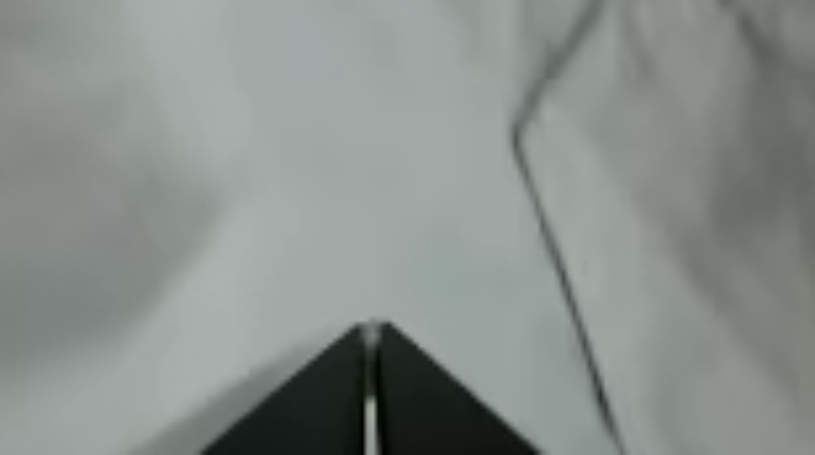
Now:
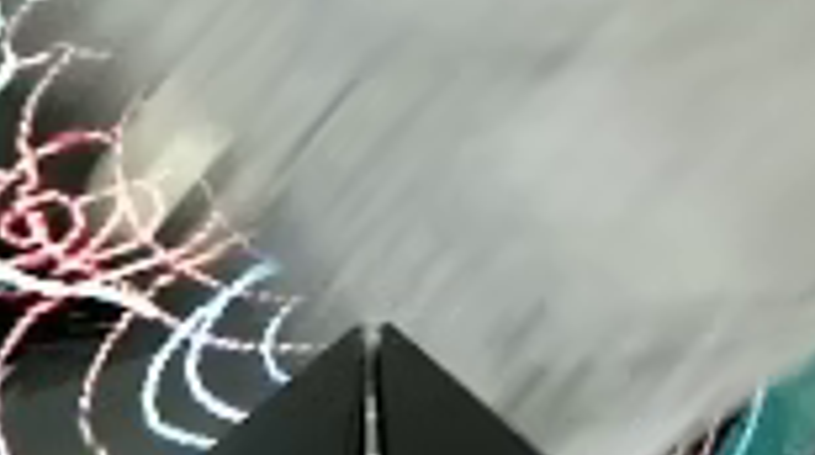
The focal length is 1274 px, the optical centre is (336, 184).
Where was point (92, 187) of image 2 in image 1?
out of view
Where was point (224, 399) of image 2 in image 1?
out of view
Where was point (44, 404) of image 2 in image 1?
out of view
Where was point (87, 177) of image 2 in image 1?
out of view
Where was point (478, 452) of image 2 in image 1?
on the gripper
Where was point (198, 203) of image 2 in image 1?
out of view
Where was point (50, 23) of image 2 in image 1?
out of view
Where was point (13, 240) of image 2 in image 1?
out of view
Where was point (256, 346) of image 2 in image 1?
out of view
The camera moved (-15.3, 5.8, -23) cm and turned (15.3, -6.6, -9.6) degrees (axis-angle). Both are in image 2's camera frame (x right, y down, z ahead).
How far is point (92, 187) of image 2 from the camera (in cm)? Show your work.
Match in image 1: out of view, so can't triangulate
Depth by eye ≈ 36.5 cm
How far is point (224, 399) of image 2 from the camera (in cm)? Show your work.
Match in image 1: out of view, so can't triangulate
Depth by eye ≈ 37.5 cm
